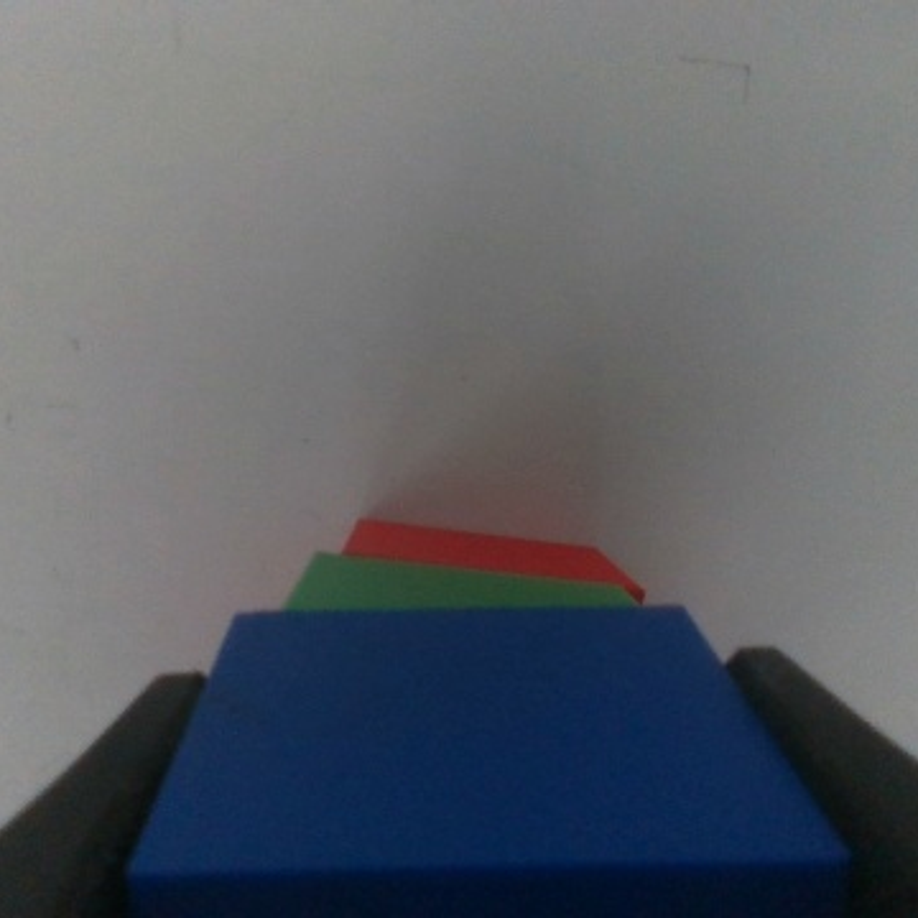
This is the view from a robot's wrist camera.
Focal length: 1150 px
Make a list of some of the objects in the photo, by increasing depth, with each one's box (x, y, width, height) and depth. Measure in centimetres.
green block: [286, 553, 352, 56], 19.9 cm
red block: [342, 520, 303, 82], 22.9 cm

